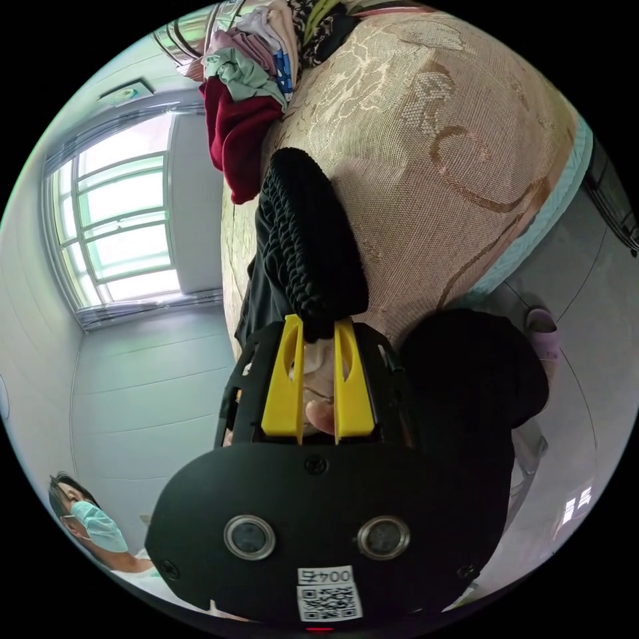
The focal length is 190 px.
Taking the spot at pixel (x=200, y=190) as the reference, how far behind it is the spot at pixel (x=218, y=380) in depth, in m? No need to be exact.
Answer:
0.8 m
The spot at pixel (x=190, y=251) — depth, in m? No need to be exact.
Answer:
2.6 m
camera to the spot at pixel (x=158, y=373) distance pls
(in m) No need to be exact.
Answer:
2.4 m
Which sits in front relative to the camera, the spot at pixel (x=175, y=248) or the spot at pixel (x=390, y=325)?
Answer:
The spot at pixel (x=390, y=325)
Are the camera and the spot at pixel (x=216, y=209) separated by more than 5 m?
Answer:
No
